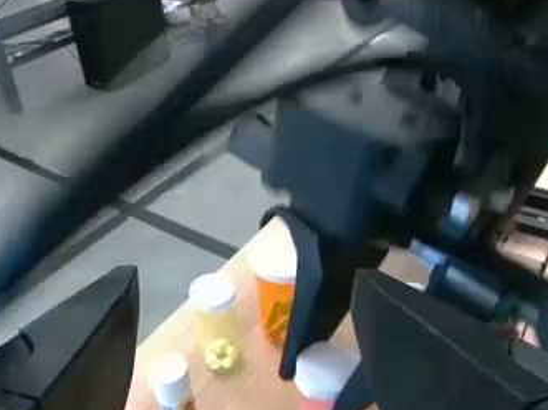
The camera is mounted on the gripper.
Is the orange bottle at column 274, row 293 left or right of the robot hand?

right

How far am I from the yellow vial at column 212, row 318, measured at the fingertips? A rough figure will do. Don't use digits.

two hundred ten millimetres

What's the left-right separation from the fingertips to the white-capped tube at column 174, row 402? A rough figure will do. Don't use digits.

twenty-six millimetres left

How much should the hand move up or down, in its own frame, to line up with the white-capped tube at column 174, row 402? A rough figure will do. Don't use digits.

one hundred twenty-four millimetres down

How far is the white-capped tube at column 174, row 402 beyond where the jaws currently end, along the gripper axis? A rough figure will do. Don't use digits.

one hundred thirteen millimetres

